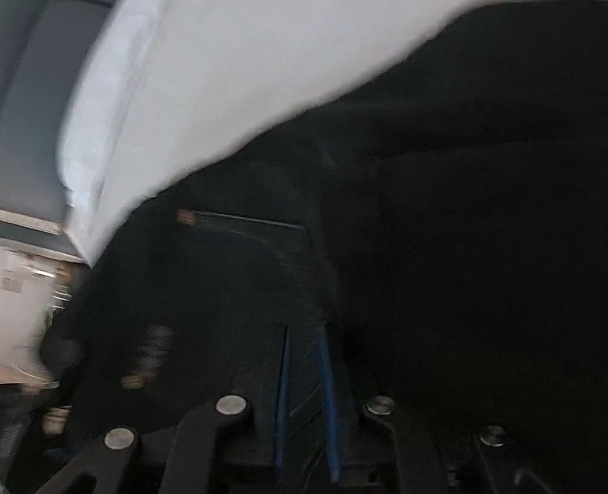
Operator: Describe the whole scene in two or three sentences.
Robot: A large piece of black fabric fills most of the view, with a pale, whitish surface behind it and a dark grey panel in the upper left corner. A dark gripper with blue inner edges and round metal fasteners reaches in from the bottom. The left edge shows a bright, blurry bit of background.
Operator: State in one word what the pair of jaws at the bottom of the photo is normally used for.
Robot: Gripping
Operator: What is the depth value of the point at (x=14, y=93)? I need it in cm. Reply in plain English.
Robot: The camera is separated from the point at (x=14, y=93) by 96.6cm.
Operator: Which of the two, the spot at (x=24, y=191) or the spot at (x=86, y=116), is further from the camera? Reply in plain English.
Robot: Comparing the spot at (x=86, y=116) and the spot at (x=24, y=191), the more distant object is the spot at (x=24, y=191).
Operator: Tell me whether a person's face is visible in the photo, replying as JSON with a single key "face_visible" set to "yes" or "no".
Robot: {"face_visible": "no"}
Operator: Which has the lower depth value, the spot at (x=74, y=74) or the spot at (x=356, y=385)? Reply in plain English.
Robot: Of the spot at (x=74, y=74) and the spot at (x=356, y=385), the lower depth value goes to the spot at (x=356, y=385).
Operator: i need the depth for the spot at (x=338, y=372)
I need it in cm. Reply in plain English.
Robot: The depth of the spot at (x=338, y=372) is 9.8cm.
